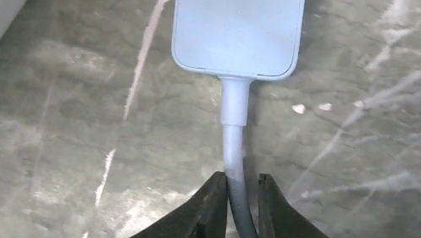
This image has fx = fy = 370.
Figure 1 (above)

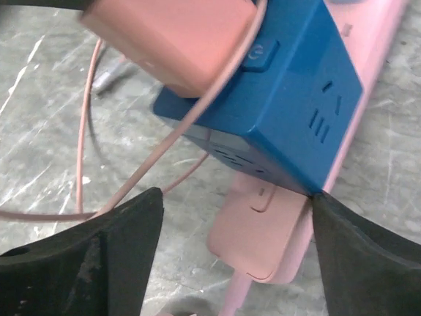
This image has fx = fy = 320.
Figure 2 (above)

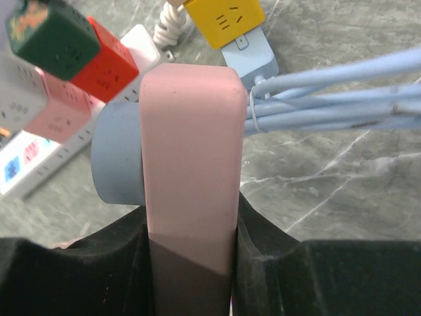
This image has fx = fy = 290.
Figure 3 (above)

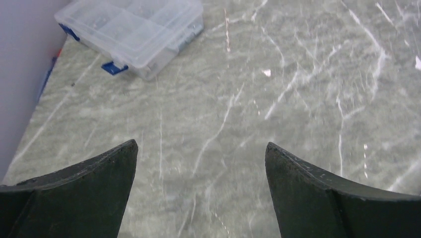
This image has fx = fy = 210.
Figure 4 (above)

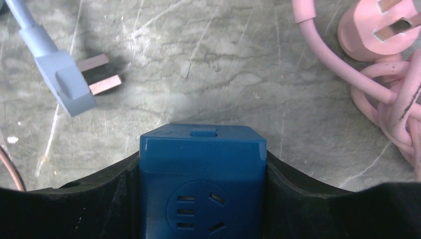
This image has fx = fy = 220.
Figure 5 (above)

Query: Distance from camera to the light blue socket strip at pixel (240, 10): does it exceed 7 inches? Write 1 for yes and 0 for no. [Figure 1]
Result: 0
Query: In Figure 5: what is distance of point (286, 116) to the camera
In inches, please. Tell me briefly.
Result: 6.0 inches.
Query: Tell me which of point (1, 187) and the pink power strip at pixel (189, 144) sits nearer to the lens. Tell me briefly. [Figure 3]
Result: The pink power strip at pixel (189, 144), I think.
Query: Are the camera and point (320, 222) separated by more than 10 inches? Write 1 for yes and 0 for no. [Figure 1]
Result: 0
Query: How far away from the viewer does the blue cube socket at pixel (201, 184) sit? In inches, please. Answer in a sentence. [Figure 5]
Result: The camera is 3.7 inches from the blue cube socket at pixel (201, 184).
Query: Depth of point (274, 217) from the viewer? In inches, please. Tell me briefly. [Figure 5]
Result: Close to 3.5 inches.
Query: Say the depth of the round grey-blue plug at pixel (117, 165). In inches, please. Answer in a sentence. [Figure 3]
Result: I'd estimate 3.3 inches.
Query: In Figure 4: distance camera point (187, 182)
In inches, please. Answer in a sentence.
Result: Point (187, 182) sits about 8.6 inches away.
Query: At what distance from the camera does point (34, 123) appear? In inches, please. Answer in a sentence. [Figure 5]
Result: Its depth is about 6.1 inches.
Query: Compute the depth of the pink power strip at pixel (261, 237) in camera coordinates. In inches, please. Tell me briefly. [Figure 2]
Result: Roughly 5.8 inches.
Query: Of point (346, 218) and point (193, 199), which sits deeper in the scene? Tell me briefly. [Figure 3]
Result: Farther: point (346, 218)
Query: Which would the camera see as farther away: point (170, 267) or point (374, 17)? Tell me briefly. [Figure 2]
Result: Farther: point (170, 267)
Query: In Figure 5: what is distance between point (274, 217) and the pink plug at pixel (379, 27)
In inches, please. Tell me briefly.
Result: roughly 4.4 inches
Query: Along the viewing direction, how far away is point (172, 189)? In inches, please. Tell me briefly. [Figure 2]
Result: 8.5 inches or so.
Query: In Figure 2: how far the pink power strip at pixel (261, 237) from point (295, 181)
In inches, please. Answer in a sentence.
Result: I'd say 1.4 inches.
